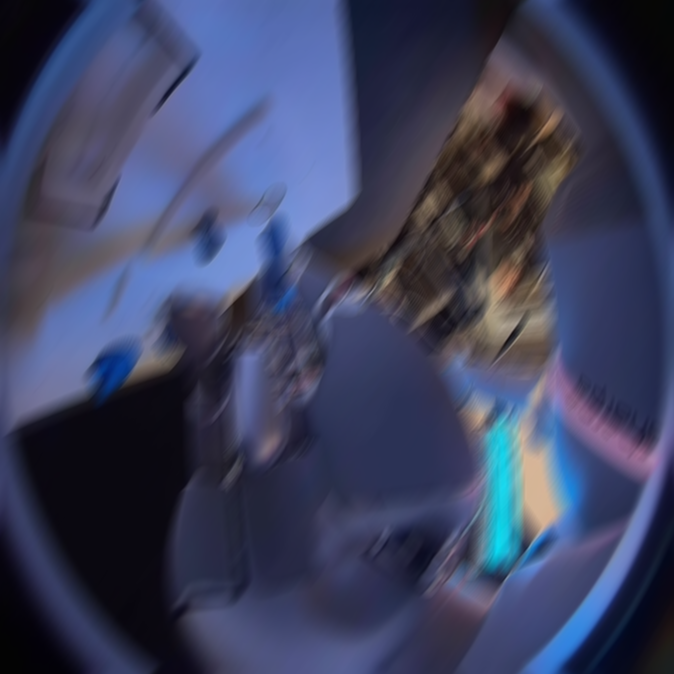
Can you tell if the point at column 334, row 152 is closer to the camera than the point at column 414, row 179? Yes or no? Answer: yes
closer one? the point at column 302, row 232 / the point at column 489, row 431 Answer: the point at column 302, row 232
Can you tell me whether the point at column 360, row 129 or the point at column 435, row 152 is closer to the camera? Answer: the point at column 360, row 129
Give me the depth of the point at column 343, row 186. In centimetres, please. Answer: 18.0 centimetres
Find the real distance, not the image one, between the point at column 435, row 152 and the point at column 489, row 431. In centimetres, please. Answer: 66.3 centimetres
